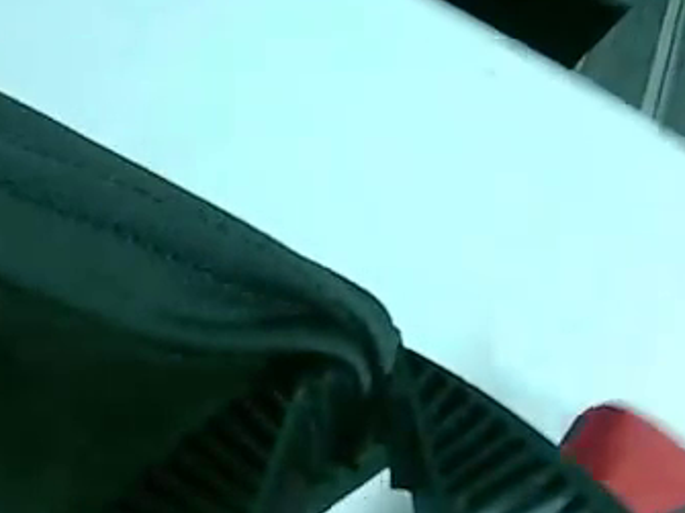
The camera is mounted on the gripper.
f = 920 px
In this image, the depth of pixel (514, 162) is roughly 0.389 meters.
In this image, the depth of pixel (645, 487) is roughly 0.260 meters.
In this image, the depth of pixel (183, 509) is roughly 0.100 meters.
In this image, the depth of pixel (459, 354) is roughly 0.342 meters.
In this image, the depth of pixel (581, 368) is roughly 0.355 meters.
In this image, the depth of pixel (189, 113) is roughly 0.354 meters.
